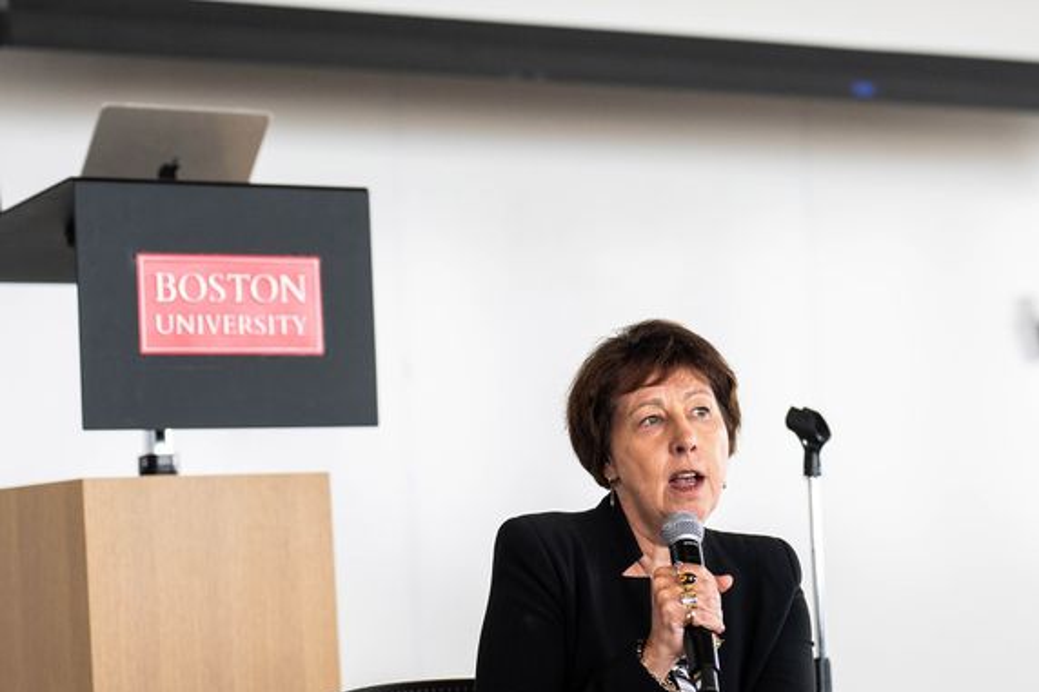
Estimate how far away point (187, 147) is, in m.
5.92
